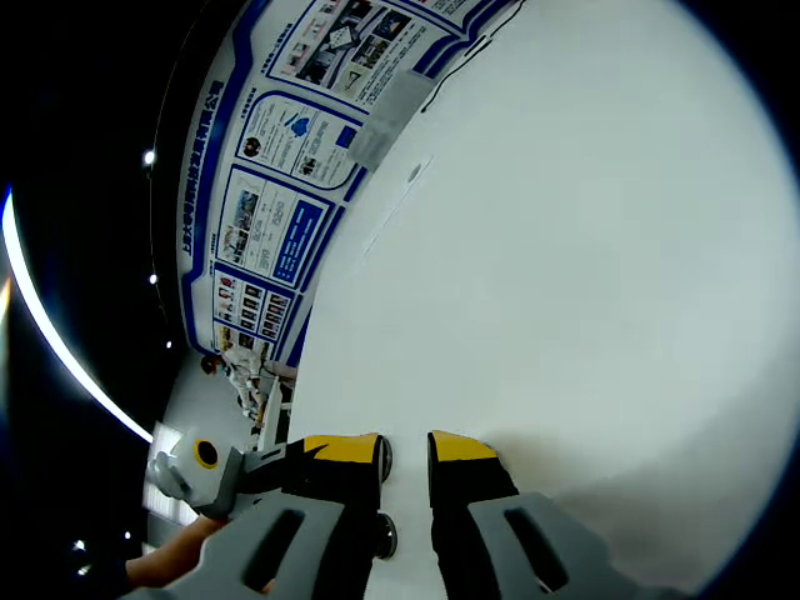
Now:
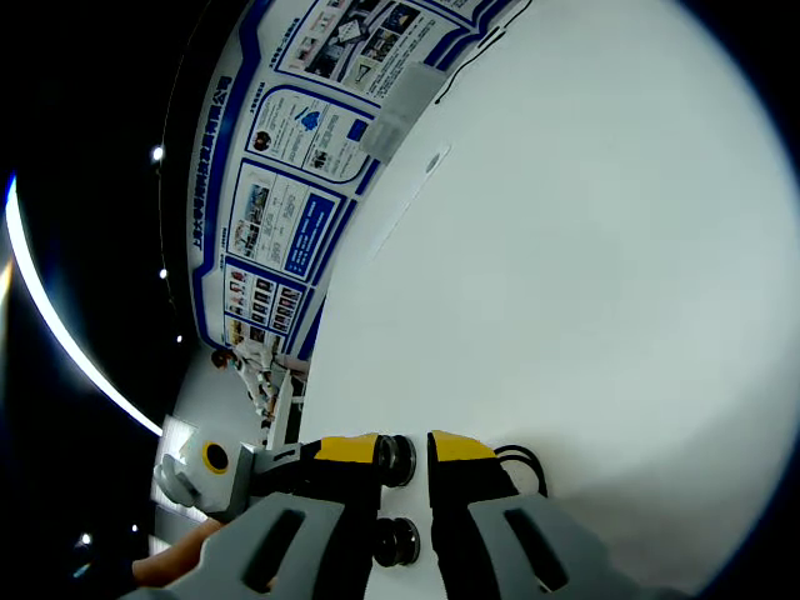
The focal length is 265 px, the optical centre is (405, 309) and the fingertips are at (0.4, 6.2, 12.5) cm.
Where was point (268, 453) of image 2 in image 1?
[257, 453]
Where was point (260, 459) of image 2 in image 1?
[249, 459]
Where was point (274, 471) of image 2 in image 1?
[265, 470]
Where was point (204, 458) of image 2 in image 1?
[195, 453]
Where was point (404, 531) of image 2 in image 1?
[383, 527]
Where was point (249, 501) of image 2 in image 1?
[237, 497]
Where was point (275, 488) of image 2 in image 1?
[269, 486]
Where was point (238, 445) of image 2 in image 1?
[228, 445]
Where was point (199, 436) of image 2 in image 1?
[190, 436]
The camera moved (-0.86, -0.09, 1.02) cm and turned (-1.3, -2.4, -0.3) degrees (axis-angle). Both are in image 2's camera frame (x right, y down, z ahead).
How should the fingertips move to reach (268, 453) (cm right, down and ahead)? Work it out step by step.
In image 1: (257, 453)
Lens distortion: too large to triangulate
Estimated depth ≈ 19.8 cm
Right of the camera ≈ -12.9 cm
Down from the camera ≈ 13.5 cm
Offset = (right, down, depth) − fingertips = (-12.9, 13.5, 19.8) − (0.4, 6.2, 12.5) = (-13.3, 7.3, 7.3) cm
Would closing now pinch that exact spot? no
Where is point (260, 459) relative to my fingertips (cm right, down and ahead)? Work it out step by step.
In image 1: (249, 459)
Lens distortion: too large to triangulate
Estimated depth ≈ 19.2 cm
Right of the camera ≈ -13.6 cm
Down from the camera ≈ 14.0 cm
Offset = (right, down, depth) − fingertips = (-13.6, 14.0, 19.2) − (0.4, 6.2, 12.5) = (-14.0, 7.8, 6.7) cm
Would closing now pinch that exact spot? no
